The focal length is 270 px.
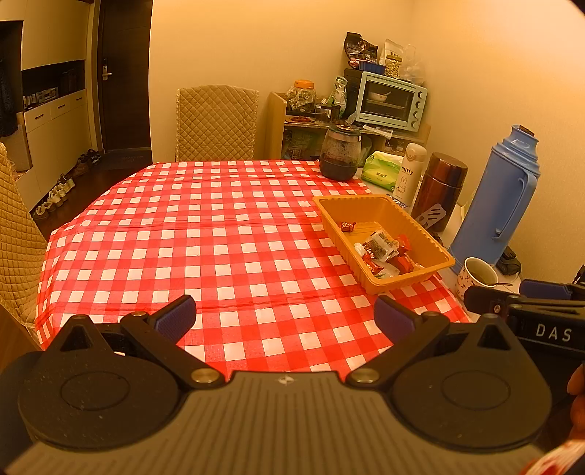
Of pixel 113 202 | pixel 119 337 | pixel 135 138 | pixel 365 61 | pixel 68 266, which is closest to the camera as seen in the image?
pixel 119 337

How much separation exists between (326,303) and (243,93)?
3.915ft

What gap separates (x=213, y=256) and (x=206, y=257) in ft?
0.04

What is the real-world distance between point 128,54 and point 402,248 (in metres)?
3.26

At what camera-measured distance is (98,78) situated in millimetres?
2224

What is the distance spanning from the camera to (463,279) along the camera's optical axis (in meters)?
0.44

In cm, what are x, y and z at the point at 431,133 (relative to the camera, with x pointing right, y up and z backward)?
(85.9, 56.6, -135.8)

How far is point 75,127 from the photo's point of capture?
6.837ft

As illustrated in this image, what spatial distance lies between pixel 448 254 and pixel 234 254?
0.42m

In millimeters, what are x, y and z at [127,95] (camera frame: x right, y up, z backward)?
(-1801, 1541, -2449)

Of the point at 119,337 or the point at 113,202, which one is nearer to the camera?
the point at 119,337

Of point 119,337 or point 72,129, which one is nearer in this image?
point 119,337

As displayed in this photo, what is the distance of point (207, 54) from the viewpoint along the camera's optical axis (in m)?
1.25

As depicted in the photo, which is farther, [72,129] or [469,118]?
[72,129]

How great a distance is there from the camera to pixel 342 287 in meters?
0.46

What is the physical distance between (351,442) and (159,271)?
46.5cm

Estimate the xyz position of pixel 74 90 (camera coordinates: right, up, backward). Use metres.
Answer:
(-2.258, 1.496, -1.968)

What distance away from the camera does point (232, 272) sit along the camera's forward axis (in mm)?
465

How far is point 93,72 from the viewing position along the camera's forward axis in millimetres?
2098

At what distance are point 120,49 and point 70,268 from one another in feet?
10.04

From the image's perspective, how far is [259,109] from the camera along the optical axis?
58.77 inches

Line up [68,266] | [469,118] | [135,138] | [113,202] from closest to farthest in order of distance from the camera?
[68,266]
[113,202]
[469,118]
[135,138]

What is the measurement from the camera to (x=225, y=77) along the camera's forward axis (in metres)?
1.35
